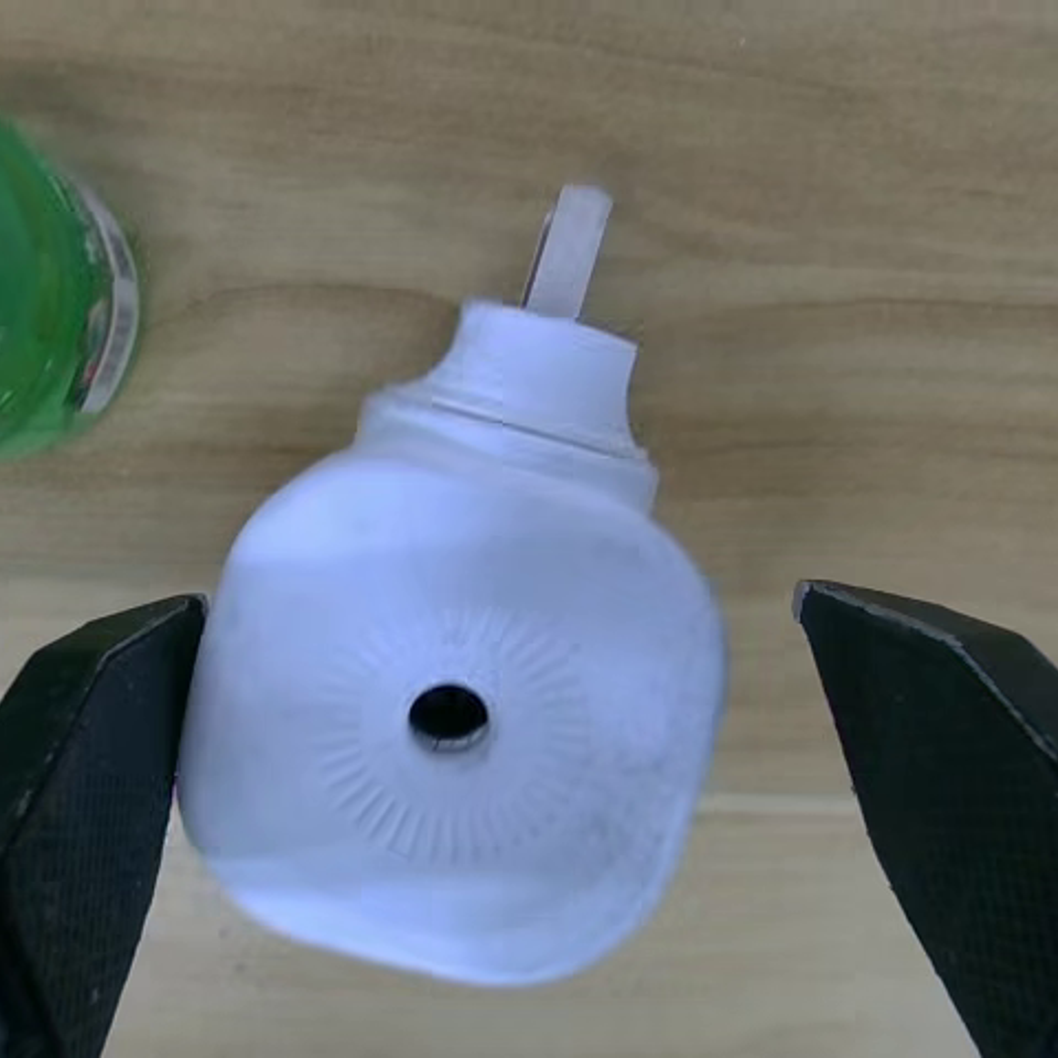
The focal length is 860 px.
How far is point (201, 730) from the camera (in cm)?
9.0
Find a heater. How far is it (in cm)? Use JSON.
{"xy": [457, 761], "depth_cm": 8.5}
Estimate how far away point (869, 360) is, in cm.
12.3
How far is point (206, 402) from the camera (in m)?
0.12
